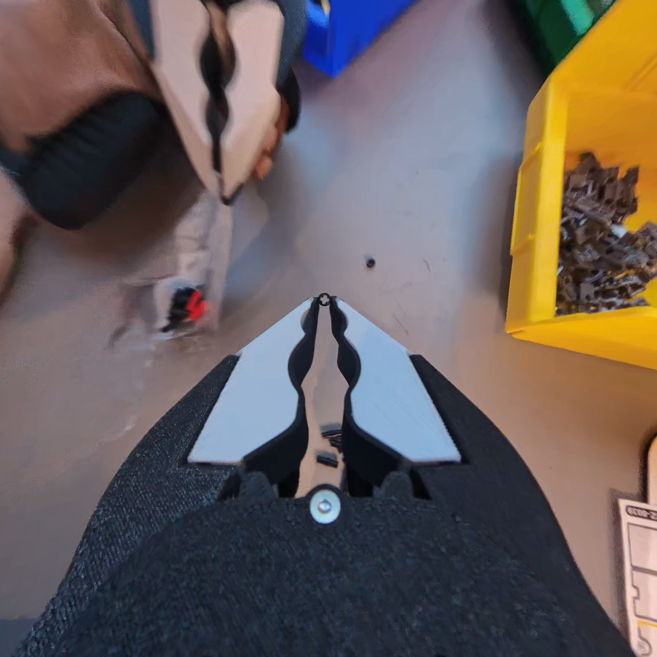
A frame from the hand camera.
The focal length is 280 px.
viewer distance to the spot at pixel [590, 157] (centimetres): 23.5
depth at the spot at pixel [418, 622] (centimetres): 3.9
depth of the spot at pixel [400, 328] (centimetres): 22.2
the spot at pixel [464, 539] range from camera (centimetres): 4.7
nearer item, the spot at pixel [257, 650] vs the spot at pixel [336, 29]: spot at pixel [257, 650]
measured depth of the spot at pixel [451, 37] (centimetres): 29.1
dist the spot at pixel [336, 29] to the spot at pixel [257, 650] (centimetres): 35.7
